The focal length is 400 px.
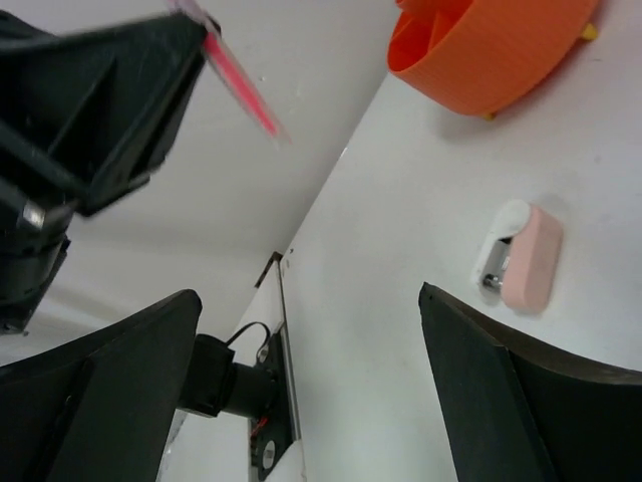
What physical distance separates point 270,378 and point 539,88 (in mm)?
432

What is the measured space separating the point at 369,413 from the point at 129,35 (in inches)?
12.23

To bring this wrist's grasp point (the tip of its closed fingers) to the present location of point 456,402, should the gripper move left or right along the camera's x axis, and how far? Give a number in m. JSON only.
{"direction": "right", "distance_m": 0.042}

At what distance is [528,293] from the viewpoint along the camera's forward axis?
0.730 feet

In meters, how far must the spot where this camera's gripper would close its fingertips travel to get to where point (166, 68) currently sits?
0.102

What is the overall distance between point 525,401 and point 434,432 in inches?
8.65

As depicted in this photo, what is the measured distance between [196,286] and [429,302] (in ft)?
2.369

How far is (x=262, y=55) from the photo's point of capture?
623 mm

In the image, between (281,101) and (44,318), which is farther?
(44,318)

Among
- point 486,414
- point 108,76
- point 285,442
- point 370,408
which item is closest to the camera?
point 486,414

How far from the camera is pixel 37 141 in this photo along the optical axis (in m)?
0.160

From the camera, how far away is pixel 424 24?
1.018 feet

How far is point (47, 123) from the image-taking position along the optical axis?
0.163 meters

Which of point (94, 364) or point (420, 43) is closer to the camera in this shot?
point (94, 364)

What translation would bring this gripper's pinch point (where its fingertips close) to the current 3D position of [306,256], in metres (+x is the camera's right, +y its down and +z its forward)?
(-0.021, 0.001, 0.484)

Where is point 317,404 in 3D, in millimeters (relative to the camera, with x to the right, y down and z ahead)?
(-6, 170, 418)

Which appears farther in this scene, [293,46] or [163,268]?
[163,268]

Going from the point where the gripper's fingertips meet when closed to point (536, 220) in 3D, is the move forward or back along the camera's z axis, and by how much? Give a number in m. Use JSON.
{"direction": "forward", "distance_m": 0.082}

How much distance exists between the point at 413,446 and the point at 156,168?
24.5cm

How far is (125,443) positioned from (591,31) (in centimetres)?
35.1

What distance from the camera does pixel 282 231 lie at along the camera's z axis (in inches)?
30.03

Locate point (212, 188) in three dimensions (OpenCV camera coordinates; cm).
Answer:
(-19.8, -9.9, 70.8)

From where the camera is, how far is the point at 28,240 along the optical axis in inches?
8.09

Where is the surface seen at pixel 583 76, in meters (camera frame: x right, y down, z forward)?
(0.179, -0.115, 0.270)

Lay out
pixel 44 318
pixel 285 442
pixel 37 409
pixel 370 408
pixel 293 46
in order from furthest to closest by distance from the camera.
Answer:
1. pixel 44 318
2. pixel 293 46
3. pixel 285 442
4. pixel 370 408
5. pixel 37 409

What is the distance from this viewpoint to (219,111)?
652mm

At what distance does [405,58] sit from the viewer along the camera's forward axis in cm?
35.5
